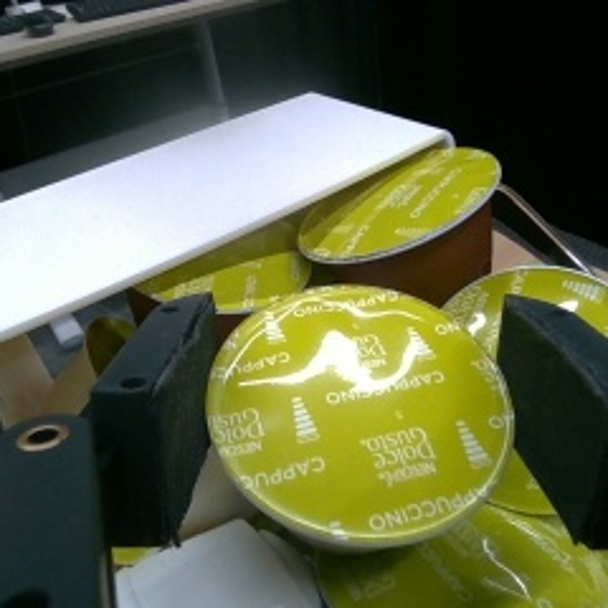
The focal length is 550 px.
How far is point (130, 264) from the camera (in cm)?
11.9
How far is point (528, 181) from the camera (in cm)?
147.7
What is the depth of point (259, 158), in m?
0.156
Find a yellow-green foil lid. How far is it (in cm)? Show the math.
Position in the image: (391, 211)
Edge pixels: (304, 252), (497, 163)
Apparent span = √((497 − 304)² + (252 − 163)²) = 213 px
Real span ≈ 5.1 cm
Distance from the camera = focal length × real span ÷ apparent span = 550 × 5.1 ÷ 213 = 13.2 cm
